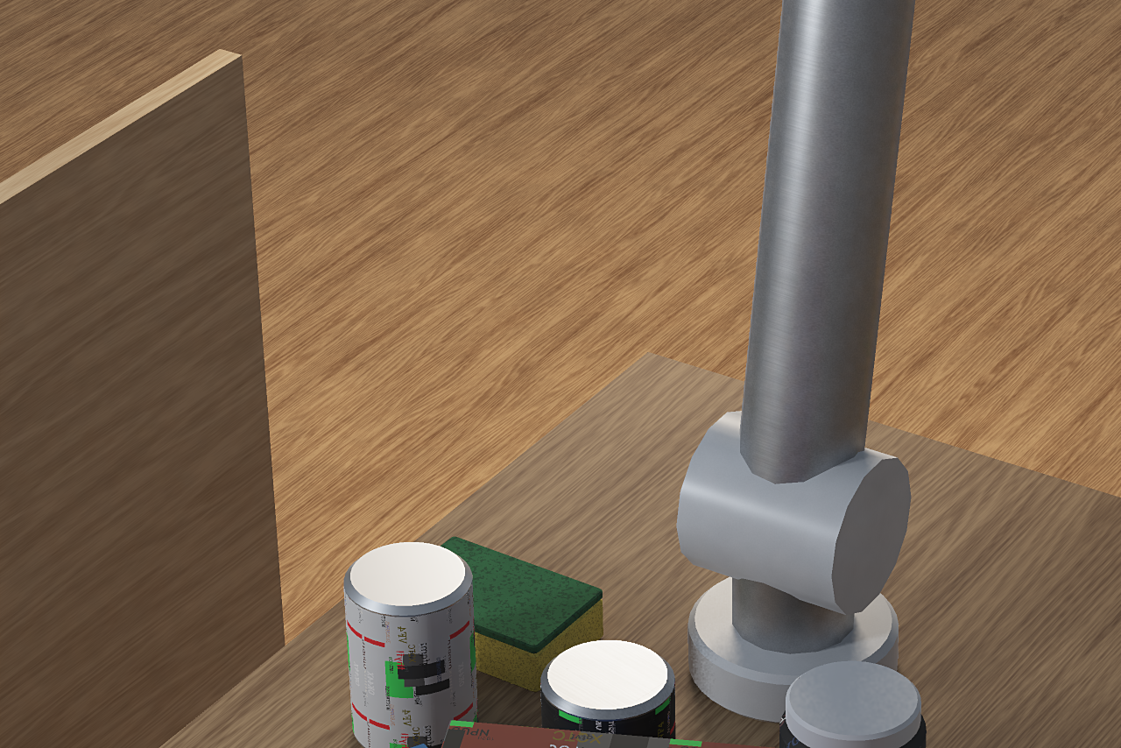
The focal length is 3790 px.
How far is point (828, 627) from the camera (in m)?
2.222
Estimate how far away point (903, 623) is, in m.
2.311
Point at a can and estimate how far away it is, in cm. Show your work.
Location: (410, 645)
Opposite edges: (348, 648), (474, 642)
Apparent size = √((474 - 348)² + (648 - 642)²) = 126 px
Actual size ≈ 7.3 cm
Distance = focal length · actual size / apparent size = 3790 · 7.3 / 126 = 219.6 cm
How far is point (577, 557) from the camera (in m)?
2.382
